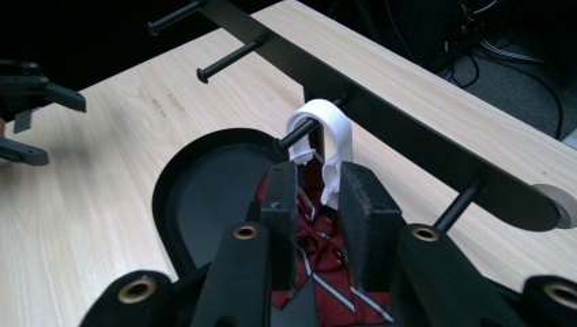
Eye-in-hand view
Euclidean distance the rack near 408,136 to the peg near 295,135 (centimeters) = 5
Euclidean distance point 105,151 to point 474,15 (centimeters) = 147
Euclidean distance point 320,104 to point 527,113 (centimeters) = 147
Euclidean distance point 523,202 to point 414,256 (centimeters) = 7
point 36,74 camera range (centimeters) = 34
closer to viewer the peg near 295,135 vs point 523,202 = point 523,202
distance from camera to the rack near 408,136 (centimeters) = 12
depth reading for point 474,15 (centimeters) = 124
